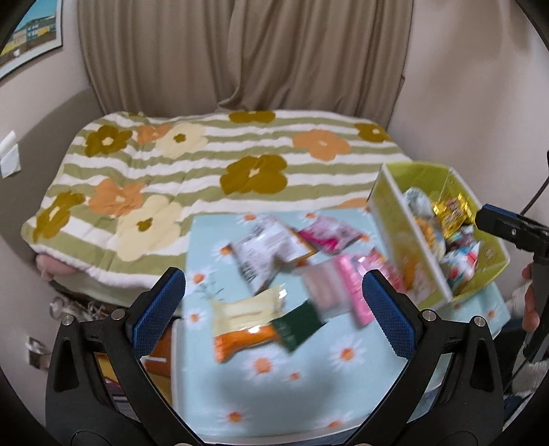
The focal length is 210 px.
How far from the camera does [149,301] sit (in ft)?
0.241

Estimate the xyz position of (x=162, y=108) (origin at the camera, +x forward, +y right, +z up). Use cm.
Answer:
(123.5, -81.7, 73.6)

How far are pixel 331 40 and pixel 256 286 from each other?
1393 millimetres

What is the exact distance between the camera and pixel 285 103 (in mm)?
1331

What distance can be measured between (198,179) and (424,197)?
2.441 ft

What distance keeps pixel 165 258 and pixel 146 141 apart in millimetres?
774

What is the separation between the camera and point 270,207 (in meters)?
0.706

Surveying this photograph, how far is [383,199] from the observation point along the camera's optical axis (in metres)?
0.400

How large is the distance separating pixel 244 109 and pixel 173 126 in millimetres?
493

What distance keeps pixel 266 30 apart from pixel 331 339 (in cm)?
141.3

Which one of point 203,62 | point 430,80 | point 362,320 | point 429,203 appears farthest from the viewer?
point 203,62

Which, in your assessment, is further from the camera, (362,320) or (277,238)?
(277,238)

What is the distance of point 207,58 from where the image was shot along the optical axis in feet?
3.320

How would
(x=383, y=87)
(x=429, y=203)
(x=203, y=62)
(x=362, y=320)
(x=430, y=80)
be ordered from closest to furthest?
(x=362, y=320)
(x=429, y=203)
(x=430, y=80)
(x=203, y=62)
(x=383, y=87)

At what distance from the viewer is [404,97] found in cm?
109.1

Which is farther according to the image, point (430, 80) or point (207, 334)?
point (430, 80)

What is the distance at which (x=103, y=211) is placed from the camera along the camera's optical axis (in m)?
0.576

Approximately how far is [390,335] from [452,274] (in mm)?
316

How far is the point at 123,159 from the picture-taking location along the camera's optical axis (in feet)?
2.636

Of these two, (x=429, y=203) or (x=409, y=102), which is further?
(x=409, y=102)

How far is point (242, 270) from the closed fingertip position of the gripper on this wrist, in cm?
21.9

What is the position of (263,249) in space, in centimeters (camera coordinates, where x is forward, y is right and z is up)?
(32.0, -1.8, -5.9)

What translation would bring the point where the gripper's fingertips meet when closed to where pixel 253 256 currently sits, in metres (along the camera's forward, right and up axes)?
(0.189, -0.034, -0.036)

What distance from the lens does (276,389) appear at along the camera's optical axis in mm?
227

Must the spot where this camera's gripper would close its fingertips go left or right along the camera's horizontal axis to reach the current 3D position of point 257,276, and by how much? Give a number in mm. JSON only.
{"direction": "left", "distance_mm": 28}

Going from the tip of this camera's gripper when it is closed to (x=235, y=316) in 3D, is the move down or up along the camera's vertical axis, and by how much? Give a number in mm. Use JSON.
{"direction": "down", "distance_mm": 110}

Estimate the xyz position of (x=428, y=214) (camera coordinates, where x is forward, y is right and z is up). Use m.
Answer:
(0.359, 0.320, -0.009)
